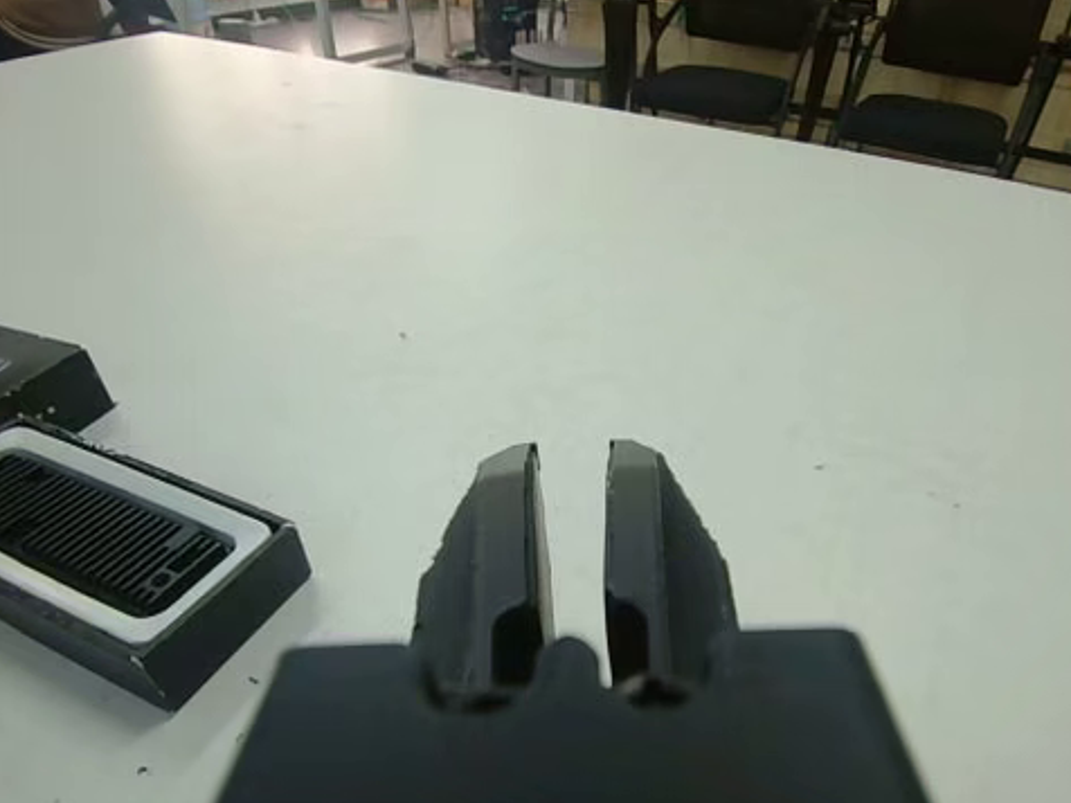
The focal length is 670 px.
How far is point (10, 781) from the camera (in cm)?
14.5
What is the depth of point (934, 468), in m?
0.243
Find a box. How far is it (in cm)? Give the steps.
Pixel: (12, 525)
Endpoints: (35, 637), (132, 459)
Span in pixels = sqrt((132 - 35)^2 + (637 - 459)^2) = 203 px
Actual span: about 5.3 cm
Depth = focal length * actual span / span in pixels = 670 * 5.3 / 203 = 17.5 cm
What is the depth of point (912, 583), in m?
0.202
